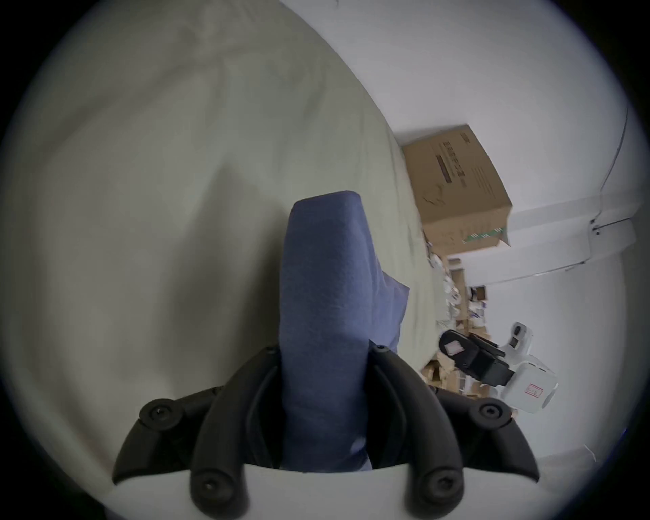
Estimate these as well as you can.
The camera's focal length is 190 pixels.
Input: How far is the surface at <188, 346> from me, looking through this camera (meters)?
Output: roughly 0.08 m
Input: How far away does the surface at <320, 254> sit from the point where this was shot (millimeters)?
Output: roughly 100 mm
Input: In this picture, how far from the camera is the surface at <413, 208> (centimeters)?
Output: roughly 74 cm
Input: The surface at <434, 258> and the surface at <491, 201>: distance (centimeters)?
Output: roughly 57 cm
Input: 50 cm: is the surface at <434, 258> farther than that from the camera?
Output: yes
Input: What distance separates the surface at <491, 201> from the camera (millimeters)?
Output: roughly 658 mm
